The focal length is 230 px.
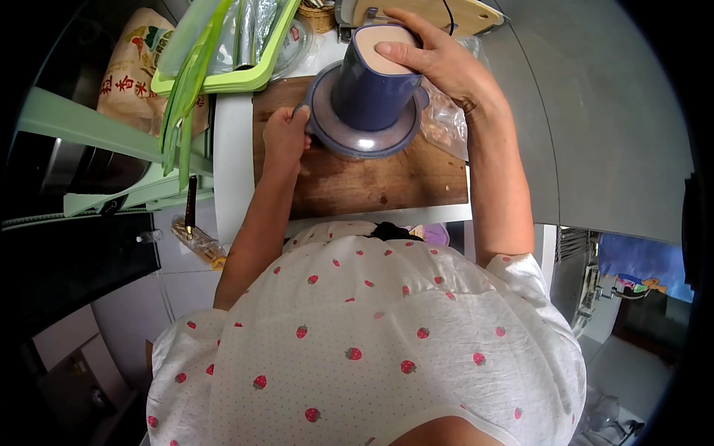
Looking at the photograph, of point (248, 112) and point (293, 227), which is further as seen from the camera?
point (293, 227)

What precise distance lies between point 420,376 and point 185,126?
0.385 m

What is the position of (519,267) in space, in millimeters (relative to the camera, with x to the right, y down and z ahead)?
(179, 37, 195)

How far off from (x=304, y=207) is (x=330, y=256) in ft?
0.624

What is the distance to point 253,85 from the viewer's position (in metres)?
0.261

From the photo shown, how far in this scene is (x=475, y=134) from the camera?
18.0cm

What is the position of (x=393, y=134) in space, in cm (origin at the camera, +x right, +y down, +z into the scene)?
(6.2, -14.5, 31.4)

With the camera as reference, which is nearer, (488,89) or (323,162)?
(488,89)

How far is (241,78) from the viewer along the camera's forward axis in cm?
24.4

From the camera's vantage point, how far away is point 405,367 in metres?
0.118

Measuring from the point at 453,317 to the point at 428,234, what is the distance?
1.185 meters

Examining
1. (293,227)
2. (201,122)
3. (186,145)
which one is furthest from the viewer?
(293,227)

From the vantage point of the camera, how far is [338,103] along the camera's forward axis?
0.266 metres

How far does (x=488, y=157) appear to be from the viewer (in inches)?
7.19

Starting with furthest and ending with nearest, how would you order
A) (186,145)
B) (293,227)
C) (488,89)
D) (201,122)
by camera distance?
(293,227)
(201,122)
(186,145)
(488,89)

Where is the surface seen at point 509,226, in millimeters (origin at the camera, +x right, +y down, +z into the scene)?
(166, -6, 200)

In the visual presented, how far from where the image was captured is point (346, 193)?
16.94 inches

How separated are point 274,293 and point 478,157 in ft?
0.772

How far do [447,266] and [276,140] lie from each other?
0.254m

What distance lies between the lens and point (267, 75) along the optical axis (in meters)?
0.265

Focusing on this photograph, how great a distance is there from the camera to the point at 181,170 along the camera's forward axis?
0.258m

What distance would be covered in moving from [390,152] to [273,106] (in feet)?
0.853
